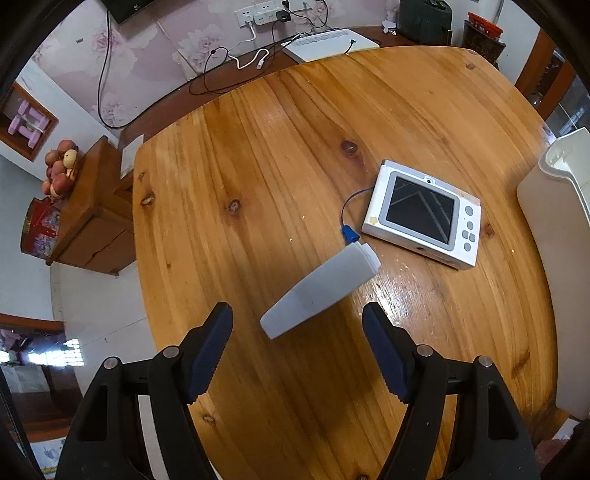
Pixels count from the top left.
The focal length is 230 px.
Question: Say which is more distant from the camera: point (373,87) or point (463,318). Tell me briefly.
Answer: Between point (373,87) and point (463,318), the object deeper in the scene is point (373,87).

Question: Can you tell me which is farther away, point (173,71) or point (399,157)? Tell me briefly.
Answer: Comparing point (399,157) and point (173,71), the more distant object is point (173,71).

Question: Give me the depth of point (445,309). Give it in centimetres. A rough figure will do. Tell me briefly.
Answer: Point (445,309) lies at roughly 14 cm from the camera.

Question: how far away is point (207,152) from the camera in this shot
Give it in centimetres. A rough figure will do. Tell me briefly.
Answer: The z-distance from the camera to point (207,152) is 21 cm.

